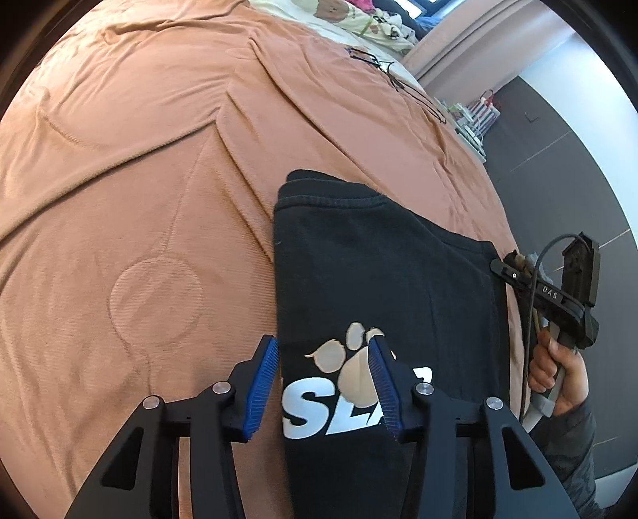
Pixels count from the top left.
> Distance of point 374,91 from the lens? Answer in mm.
368
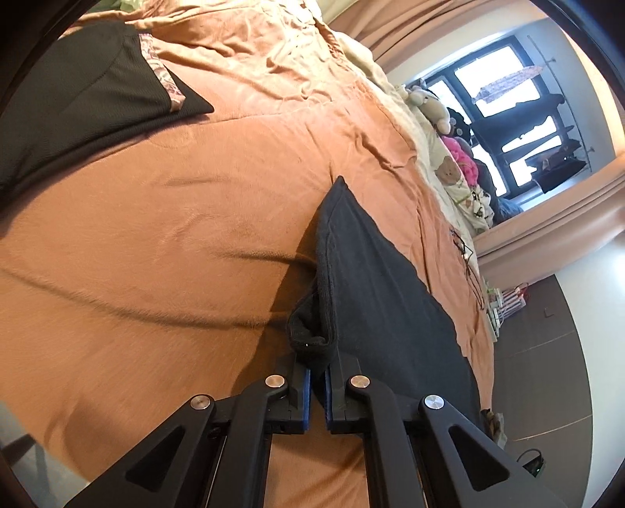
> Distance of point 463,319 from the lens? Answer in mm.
640
